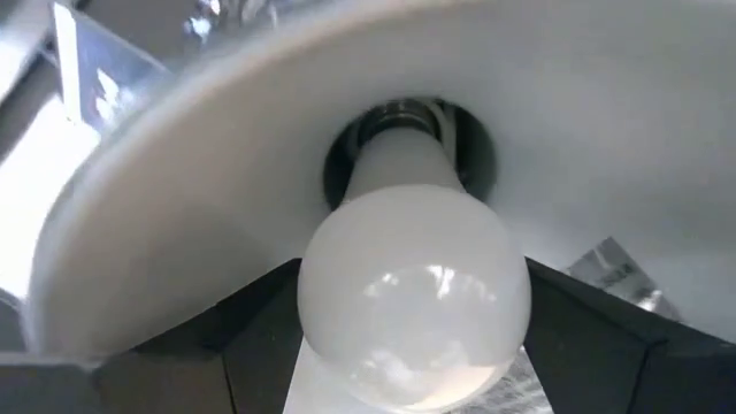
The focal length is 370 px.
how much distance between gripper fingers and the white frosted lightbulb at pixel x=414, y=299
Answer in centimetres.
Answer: about 2.8 cm
